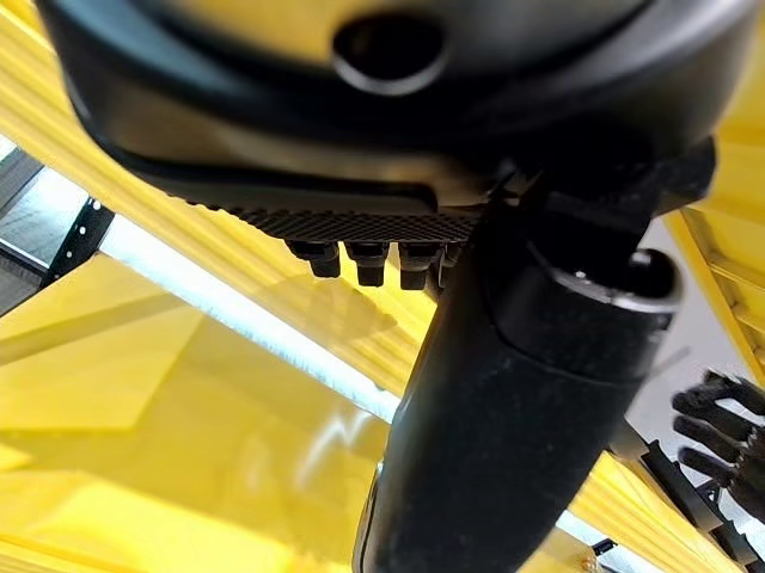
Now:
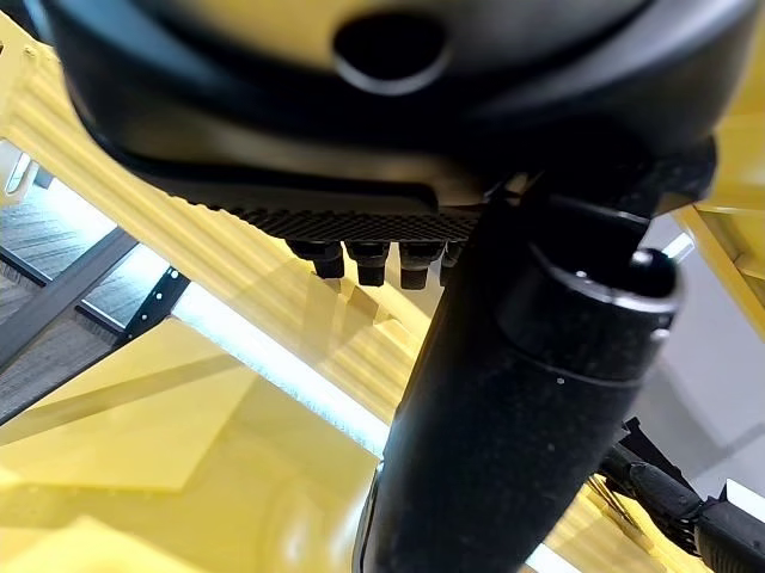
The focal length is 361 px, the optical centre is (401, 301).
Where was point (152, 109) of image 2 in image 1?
on the gripper
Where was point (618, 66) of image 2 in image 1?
on the gripper
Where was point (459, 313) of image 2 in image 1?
on the gripper
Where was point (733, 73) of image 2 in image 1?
on the gripper
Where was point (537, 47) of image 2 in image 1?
on the gripper
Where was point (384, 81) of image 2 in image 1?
on the gripper
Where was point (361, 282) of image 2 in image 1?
on the gripper
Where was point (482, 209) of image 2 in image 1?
on the gripper
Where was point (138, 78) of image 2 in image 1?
on the gripper
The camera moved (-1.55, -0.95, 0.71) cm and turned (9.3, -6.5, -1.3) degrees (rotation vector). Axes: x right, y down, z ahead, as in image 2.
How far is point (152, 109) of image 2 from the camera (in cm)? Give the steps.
Same point in image 1: it moves with the camera, so can't triangulate
Estimated depth: about 4.6 cm
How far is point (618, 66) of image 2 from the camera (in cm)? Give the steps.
Same point in image 1: it moves with the camera, so can't triangulate
Estimated depth: about 4.2 cm
